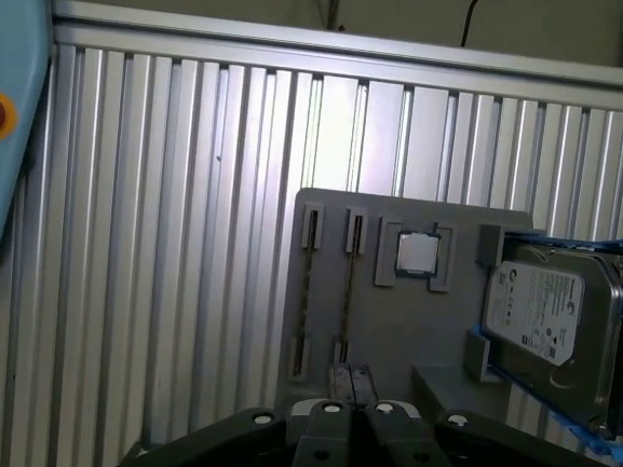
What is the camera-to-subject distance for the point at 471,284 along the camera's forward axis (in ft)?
1.196

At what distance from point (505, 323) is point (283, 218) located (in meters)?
0.197

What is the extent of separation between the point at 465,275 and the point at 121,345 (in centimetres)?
30.5

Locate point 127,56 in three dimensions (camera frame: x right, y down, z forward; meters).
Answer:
(-0.155, -0.150, 0.364)

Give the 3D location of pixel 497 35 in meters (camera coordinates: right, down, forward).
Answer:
(0.465, -0.497, 1.063)

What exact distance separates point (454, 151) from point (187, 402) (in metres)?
0.320

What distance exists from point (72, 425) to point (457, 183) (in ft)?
1.307

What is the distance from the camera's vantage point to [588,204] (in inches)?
14.67

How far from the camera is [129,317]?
369 mm

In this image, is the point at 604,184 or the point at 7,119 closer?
the point at 7,119

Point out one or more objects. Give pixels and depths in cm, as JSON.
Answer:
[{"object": "chip", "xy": [416, 253], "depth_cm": 35.1}, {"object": "grey tray", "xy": [404, 325], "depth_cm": 36.5}, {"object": "hard drive", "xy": [550, 316], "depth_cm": 27.2}, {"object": "ram", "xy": [346, 293], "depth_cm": 36.1}]

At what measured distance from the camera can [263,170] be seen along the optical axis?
0.366m

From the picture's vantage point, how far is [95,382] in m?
0.370

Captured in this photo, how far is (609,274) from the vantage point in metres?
0.228

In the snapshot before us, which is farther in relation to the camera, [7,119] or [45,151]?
[45,151]

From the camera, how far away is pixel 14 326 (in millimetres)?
369

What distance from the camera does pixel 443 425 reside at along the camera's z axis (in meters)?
0.100
